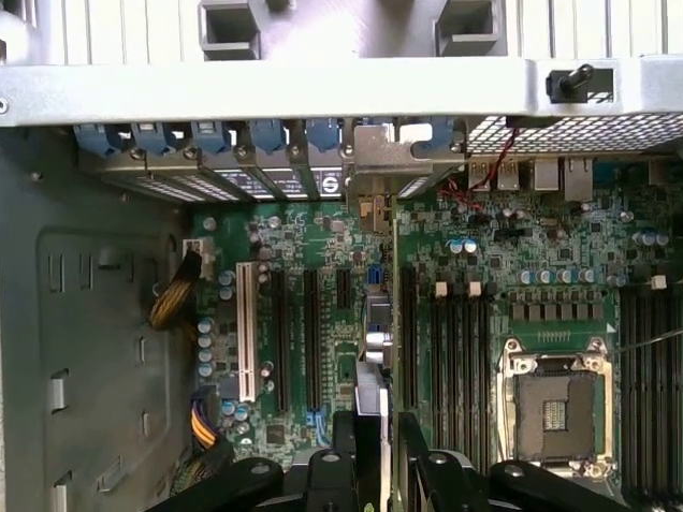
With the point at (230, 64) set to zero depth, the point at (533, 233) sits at 6.1 inches.
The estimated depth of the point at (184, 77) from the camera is 4.7 inches.
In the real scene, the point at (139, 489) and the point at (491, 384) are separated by 8.3 inches, point to point.
